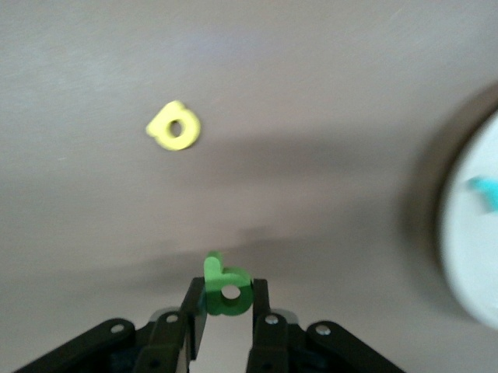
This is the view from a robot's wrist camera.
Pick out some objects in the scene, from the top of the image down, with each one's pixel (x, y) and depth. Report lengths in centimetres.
white round plate: [468, 221], 21.5 cm
cyan plastic piece: [216, 277], 15.7 cm

